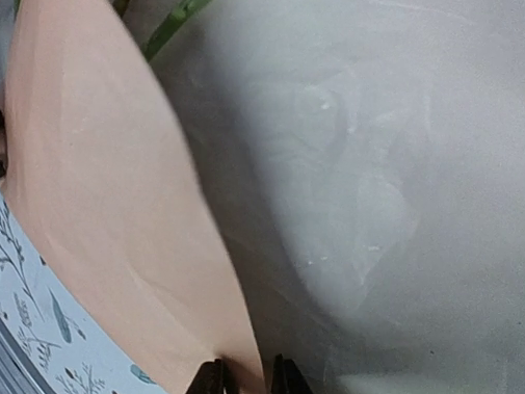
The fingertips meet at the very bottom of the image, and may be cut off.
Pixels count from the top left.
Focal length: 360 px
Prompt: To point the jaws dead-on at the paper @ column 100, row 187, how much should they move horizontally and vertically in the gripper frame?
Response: 0.052 m left, 0.038 m up

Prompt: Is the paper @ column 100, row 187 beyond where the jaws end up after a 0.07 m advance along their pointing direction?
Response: no

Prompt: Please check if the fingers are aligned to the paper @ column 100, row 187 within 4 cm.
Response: no

